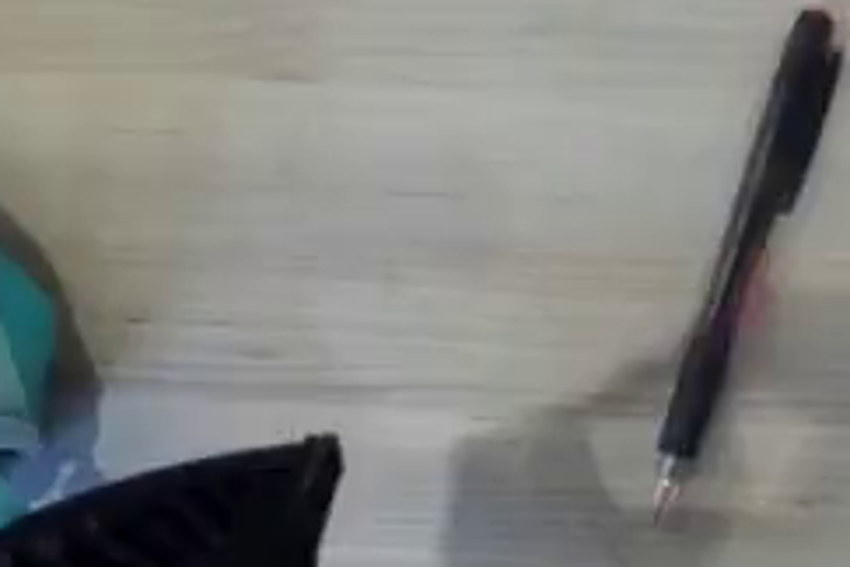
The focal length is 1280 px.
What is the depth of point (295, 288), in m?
0.362
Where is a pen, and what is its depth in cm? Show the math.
Location: (802, 82)
Endpoints: (659, 520), (827, 15)
Size in the image = √((827 - 659)² + (520 - 15)²) = 532 px
Actual size ≈ 14.6 cm
Distance from the camera = focal length × actual size / size in the image = 1280 × 14.6 / 532 = 35.1 cm
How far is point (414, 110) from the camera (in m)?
0.363
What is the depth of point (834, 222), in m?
0.358
